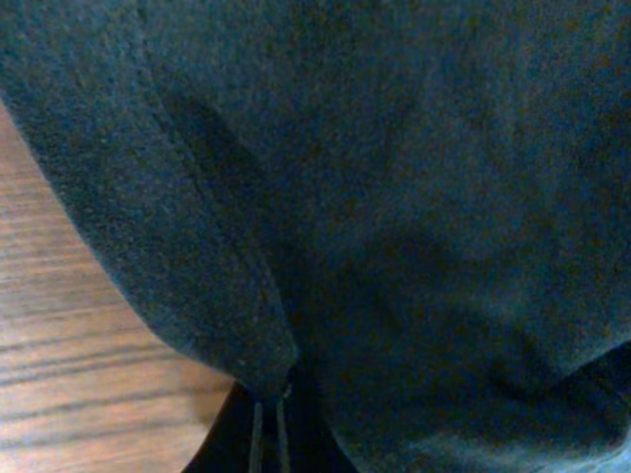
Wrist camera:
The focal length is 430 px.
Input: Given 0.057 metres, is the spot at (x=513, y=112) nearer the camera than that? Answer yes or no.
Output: No
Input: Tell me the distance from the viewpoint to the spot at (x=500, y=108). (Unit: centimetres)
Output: The camera is separated from the spot at (x=500, y=108) by 10.1 centimetres.
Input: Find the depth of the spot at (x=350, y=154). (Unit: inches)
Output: The z-distance from the camera to the spot at (x=350, y=154) is 3.7 inches.
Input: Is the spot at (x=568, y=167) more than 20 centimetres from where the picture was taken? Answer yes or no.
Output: No
